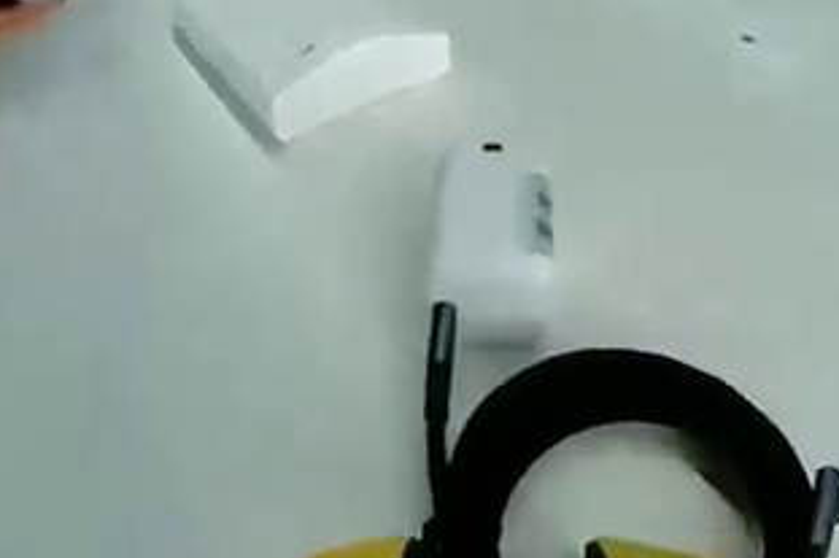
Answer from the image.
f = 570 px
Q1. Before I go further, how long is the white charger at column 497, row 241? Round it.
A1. 6 centimetres.

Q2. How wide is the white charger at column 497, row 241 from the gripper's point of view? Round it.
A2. 3 centimetres.

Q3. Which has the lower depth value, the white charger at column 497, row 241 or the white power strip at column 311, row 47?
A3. The white charger.

